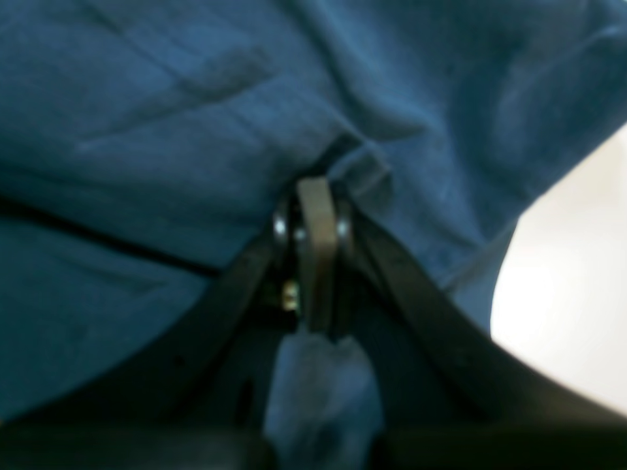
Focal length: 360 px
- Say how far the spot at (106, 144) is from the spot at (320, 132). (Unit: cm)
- 5.9 centimeters.
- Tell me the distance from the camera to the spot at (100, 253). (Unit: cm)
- 11.3 centimeters.
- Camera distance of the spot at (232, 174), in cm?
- 10.7 centimeters.
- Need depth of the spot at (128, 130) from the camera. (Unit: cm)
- 10.1 centimeters.
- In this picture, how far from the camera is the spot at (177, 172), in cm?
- 10.4 centimeters.
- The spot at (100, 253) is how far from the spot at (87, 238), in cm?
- 0.6 centimeters.
